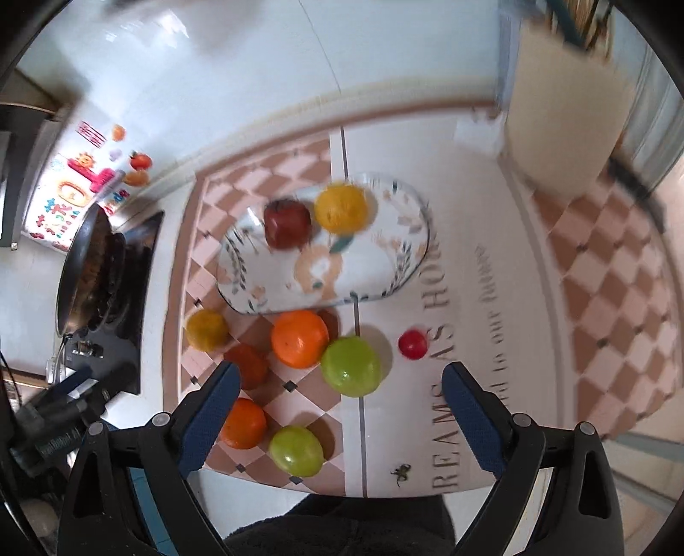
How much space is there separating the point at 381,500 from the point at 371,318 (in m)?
0.208

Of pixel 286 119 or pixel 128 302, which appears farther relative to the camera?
pixel 128 302

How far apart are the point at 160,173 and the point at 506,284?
68.7 centimetres

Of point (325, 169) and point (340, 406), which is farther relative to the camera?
point (325, 169)

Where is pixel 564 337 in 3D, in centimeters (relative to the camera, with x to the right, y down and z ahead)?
(24.3, 5.0, 20.5)

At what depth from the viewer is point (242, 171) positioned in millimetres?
424

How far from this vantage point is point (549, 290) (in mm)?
224

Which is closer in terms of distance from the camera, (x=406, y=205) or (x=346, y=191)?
(x=346, y=191)

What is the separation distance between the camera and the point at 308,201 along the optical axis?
1.066 feet

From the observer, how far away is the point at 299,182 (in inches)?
14.55

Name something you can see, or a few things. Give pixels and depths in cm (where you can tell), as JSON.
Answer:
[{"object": "black pan", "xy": [86, 265]}, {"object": "brown-red fruit", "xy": [250, 366], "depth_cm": 26.6}, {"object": "small red fruit", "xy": [413, 344], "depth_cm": 23.8}, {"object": "yellow fruit", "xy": [341, 208], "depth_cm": 25.9}, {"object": "patterned plate", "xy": [385, 257], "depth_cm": 28.6}, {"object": "beige box", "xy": [564, 107]}]

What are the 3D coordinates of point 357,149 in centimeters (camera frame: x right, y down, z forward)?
(2.7, -21.1, 35.5)

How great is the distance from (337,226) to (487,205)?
7.26 inches

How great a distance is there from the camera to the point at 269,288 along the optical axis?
32.1 cm

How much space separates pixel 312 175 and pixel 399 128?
0.157m

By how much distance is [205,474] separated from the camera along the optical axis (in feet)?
3.696

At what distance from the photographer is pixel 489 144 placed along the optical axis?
0.927ft

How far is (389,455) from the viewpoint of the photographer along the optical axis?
23.2 centimetres
